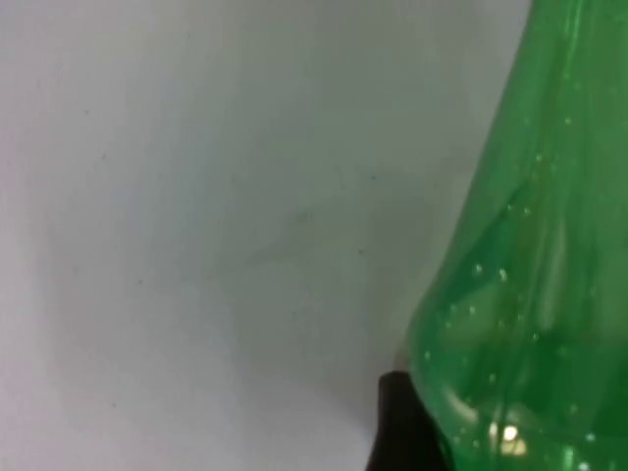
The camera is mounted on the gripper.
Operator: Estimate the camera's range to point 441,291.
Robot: It's about 115 mm away.
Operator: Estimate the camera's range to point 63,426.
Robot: It's about 126 mm away.
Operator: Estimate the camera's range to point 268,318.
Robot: It's about 121 mm away.
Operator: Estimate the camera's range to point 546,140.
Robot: It's about 109 mm away.
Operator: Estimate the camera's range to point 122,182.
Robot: It's about 115 mm away.
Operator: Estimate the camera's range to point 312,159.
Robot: It's about 114 mm away.
